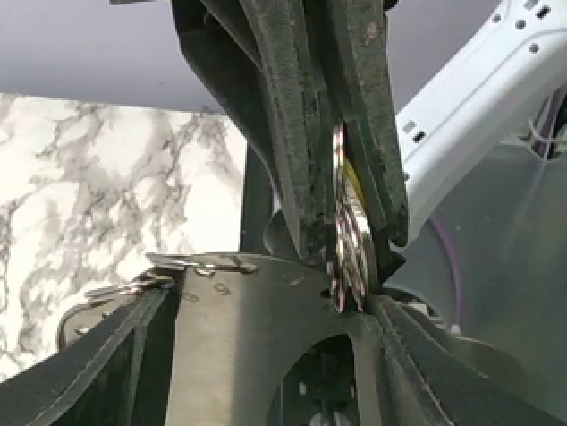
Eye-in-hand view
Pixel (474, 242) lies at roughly 67 cm from the camera.
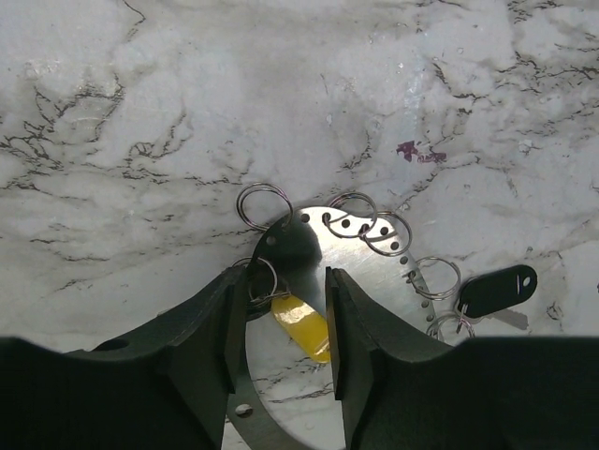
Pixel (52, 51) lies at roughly 13 cm from the camera.
